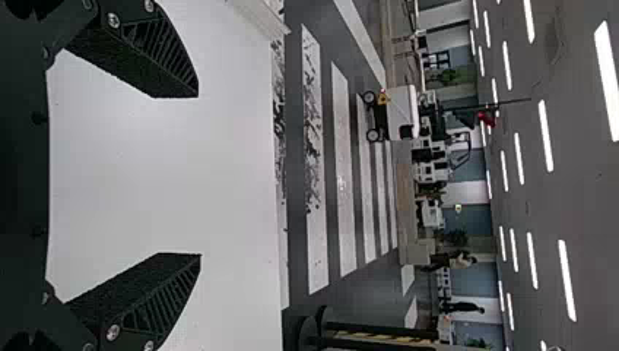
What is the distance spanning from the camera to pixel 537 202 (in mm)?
6460

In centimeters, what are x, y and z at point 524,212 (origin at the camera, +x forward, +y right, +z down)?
(757.3, 506.1, 93.0)

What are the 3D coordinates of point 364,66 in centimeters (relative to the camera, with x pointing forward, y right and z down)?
(487.1, 76.5, -165.4)

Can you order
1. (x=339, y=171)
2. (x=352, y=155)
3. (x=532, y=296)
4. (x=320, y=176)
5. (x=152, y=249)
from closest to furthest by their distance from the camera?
(x=152, y=249) → (x=320, y=176) → (x=339, y=171) → (x=352, y=155) → (x=532, y=296)

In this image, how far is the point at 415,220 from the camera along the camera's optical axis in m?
8.084

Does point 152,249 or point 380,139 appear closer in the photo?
point 152,249

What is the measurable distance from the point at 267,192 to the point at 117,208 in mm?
286

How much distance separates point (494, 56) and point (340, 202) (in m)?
8.900

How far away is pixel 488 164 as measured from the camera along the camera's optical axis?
12.934 m

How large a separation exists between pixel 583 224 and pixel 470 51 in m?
11.541

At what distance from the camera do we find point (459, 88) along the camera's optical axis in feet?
45.245

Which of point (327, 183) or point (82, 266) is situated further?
point (327, 183)

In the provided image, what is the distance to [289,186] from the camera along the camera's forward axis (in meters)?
2.293

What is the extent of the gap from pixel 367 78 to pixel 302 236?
3339 mm

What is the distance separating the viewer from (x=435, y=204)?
9.014m

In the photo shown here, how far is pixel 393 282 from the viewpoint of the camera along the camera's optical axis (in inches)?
217.01

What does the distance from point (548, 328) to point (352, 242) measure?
566.1 cm

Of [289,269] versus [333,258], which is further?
[333,258]

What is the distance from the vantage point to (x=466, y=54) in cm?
1374.0

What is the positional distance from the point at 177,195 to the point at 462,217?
14570mm

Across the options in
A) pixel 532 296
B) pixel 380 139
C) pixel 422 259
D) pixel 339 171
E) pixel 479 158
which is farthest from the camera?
pixel 479 158

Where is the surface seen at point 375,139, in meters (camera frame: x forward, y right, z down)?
(4.565, 0.883, -0.495)

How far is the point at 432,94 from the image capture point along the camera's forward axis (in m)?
9.068
